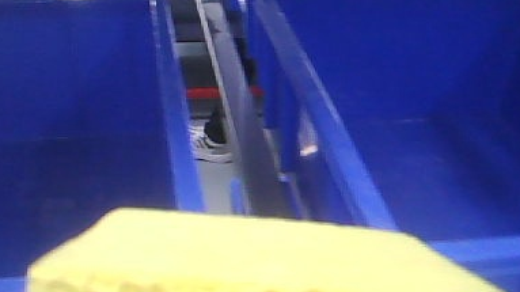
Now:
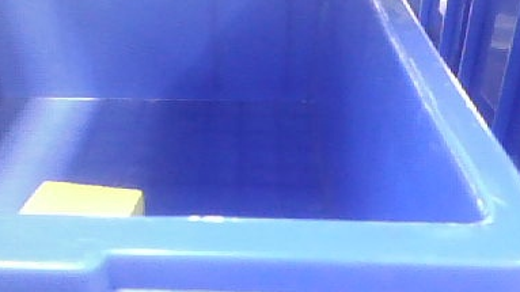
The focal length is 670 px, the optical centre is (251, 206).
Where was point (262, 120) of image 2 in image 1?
[119, 150]
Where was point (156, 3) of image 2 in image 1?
[26, 69]
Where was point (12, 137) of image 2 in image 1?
out of view
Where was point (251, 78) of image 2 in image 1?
[109, 118]
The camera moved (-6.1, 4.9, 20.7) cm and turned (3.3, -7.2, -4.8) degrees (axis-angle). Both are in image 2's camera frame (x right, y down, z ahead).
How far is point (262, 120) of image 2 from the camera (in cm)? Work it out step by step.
Same point in image 1: (119, 150)
Lens distortion: small
Corrected for the turn = (119, 150) rotated by (-3.3, 7.2, 4.8) degrees = (208, 182)
Disparity in y = 182 − 120 = 62 px
Pixels from centre = 182 − 206 = -24 px
Depth = (focal length × move down − pixels from centre × move ahead) / disparity = (670 × 4.9 − (-24) × 20.7) / 62 = (3283 − (-496.8)) / 62 = 3779.8 / 62 = 61.0 cm
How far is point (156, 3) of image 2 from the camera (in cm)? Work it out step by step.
Same point in image 1: (26, 69)
Lens distortion: small
Corrected for the turn = (26, 69) rotated by (-3.3, 7.2, 4.8) degrees = (128, 98)
Disparity in y = 98 − 3 = 95 px
Pixels from centre = 98 − 206 = -108 px
Depth = (focal length × move down − pixels from centre × move ahead) / disparity = (670 × 4.9 − (-108) × 20.7) / 95 = (3283 − (-2235.6)) / 95 = 5518.6 / 95 = 58.1 cm
